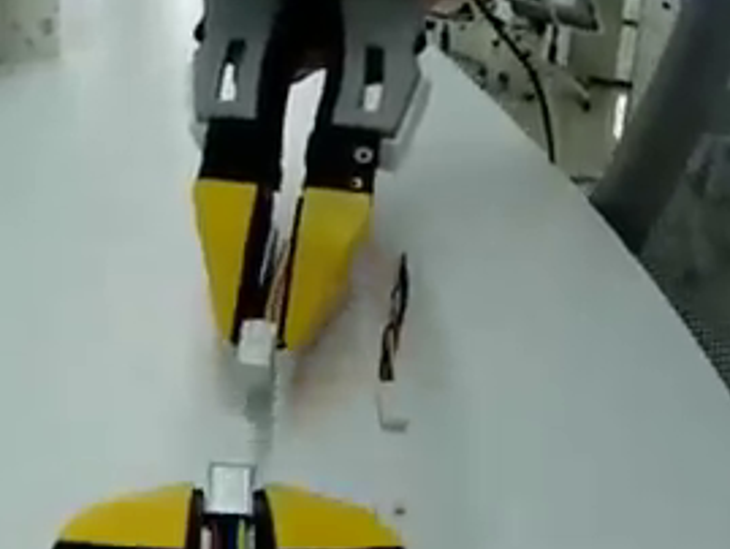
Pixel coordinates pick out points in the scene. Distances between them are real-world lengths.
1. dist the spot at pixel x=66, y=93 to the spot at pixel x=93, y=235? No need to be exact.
~267 millimetres
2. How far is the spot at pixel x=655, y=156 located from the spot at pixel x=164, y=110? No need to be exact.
~352 millimetres
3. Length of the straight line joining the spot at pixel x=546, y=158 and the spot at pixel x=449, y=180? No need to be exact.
~90 millimetres
